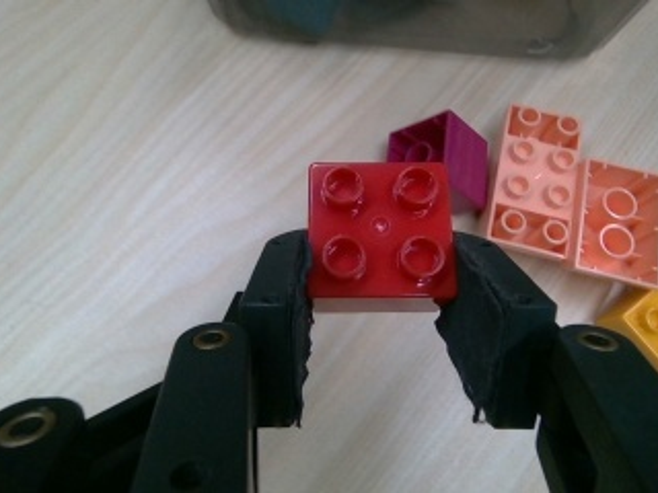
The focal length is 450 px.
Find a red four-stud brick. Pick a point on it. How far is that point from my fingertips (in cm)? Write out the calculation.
Where the fingertips would meet: pixel (379, 276), depth ≈ 11.4 cm
Red four-stud brick: pixel (379, 233), depth ≈ 10.1 cm
Forward = object depth - fingertip depth = 10.1 - 11.4 = -1.3 cm
Right of the fingertips ≈ -0.1 cm
Down from the fingertips ≈ -1.1 cm
Total distance = √(forward² + right² + down²) = √((-1.3)² + (-0.1)² + (-1.1)²) = 1.7 cm
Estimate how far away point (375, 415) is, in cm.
17.1
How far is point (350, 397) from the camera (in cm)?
17.3
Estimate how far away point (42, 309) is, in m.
0.182
